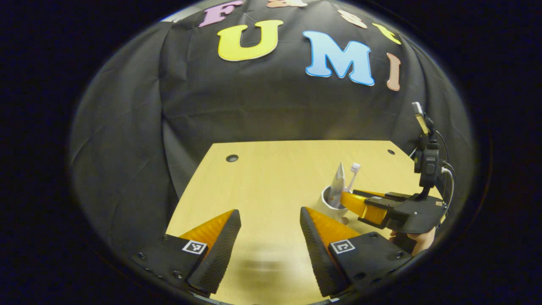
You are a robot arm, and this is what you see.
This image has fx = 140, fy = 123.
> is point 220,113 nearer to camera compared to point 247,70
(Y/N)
N
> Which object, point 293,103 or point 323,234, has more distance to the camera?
point 293,103
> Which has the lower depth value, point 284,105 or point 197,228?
point 197,228
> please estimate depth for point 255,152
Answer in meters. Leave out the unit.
0.686
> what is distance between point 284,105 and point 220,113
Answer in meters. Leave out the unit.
0.355
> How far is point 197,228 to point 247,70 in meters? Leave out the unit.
0.710
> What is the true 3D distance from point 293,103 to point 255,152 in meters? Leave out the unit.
0.355
